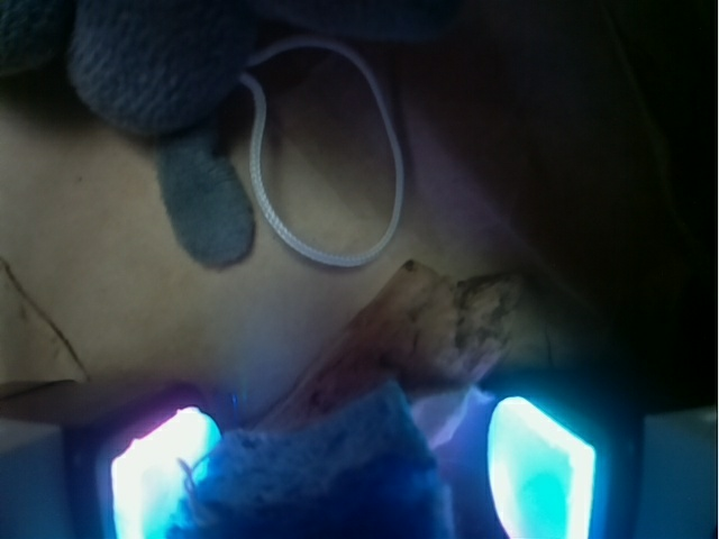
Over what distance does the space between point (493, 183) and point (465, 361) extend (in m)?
0.04

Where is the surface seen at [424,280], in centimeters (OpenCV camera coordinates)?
(1.8, 0.1, 7.9)

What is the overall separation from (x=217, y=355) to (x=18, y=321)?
42mm

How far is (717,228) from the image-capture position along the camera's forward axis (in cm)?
8.5

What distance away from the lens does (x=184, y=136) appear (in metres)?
0.06

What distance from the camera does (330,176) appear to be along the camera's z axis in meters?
0.08

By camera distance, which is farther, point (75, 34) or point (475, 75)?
point (475, 75)

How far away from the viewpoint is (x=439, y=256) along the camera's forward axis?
0.08 m

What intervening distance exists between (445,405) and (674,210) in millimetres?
78

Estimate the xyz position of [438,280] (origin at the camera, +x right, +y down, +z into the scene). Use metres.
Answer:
(0.021, 0.001, 0.080)

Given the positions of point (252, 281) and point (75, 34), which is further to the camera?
point (252, 281)

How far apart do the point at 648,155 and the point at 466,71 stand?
52 mm

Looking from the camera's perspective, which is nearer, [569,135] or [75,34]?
[75,34]

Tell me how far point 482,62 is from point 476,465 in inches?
3.50

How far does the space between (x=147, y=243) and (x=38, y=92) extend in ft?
0.13

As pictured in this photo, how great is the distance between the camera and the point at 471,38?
0.258 feet

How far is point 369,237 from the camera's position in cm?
7.8

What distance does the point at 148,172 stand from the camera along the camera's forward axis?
0.07m

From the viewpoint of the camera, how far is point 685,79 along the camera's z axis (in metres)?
0.09

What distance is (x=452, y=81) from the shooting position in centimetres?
7.8

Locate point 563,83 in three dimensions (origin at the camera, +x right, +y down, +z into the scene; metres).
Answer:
(0.051, -0.044, 0.082)
